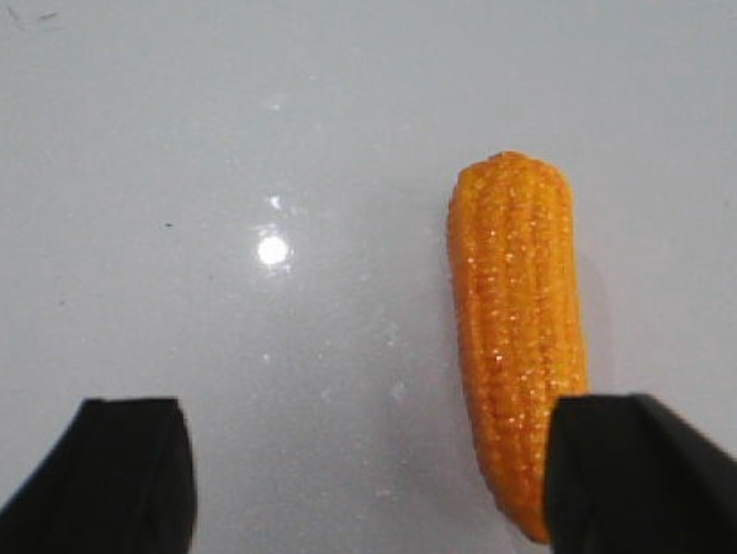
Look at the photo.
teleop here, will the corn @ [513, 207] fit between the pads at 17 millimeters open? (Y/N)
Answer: N
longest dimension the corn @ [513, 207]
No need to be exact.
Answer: 134 millimeters
